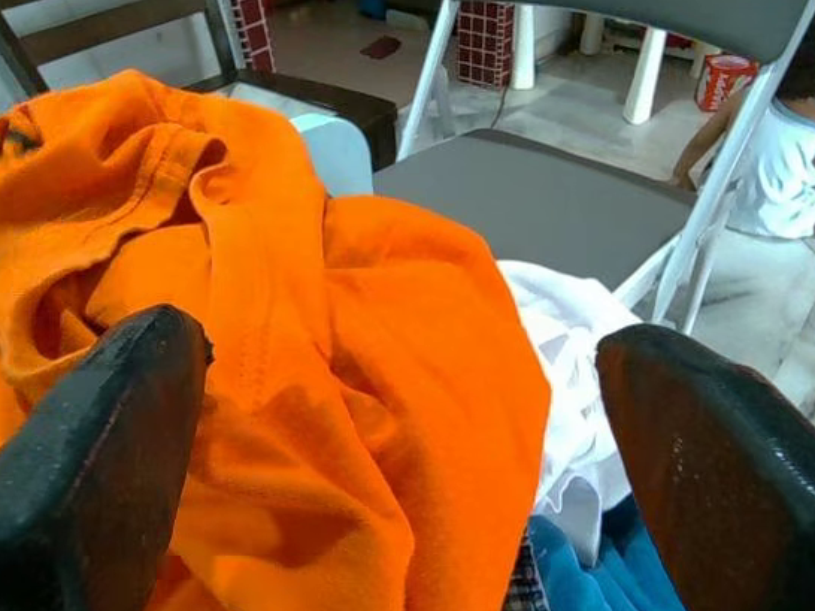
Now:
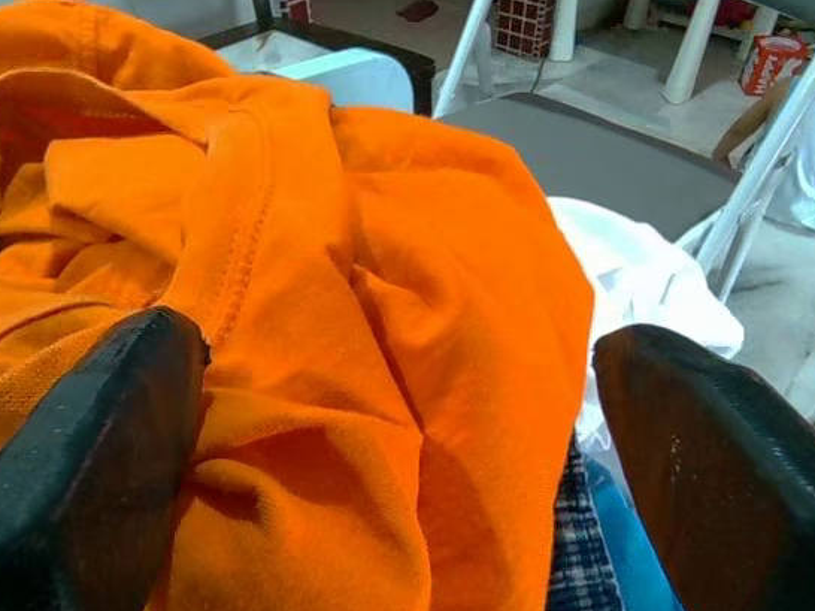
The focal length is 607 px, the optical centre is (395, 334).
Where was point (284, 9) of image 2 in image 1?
[247, 59]
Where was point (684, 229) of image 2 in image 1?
[646, 255]
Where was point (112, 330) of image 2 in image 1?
on the gripper
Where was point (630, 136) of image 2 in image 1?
[590, 166]
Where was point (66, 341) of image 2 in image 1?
hidden
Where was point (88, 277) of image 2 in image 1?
hidden
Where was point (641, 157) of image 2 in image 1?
[601, 186]
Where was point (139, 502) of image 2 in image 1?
on the gripper
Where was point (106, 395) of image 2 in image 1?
on the gripper
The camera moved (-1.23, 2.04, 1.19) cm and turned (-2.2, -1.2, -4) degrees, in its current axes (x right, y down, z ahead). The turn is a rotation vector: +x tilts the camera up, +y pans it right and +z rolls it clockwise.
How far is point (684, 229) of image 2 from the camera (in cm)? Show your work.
In image 1: (646, 255)
Lens distortion: small
Without the rotation = (646, 255) rotated by (2.2, 1.2, 4) degrees = (668, 249)
Parallax in y = 249 - 229 = 20 px
Pixels from centre = 249 - 334 = -85 px
Depth = (focal length * move down - pixels from centre * move ahead) / parallax = (607 * 2.04 - (-85) * 1.19) / 20 = (1238.28 - (-101.15)) / 20 = 1339.43 / 20 = 67.0 cm
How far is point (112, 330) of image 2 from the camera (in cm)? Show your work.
In image 1: it moves with the camera, so can't triangulate
Estimated depth ~ 8.6 cm
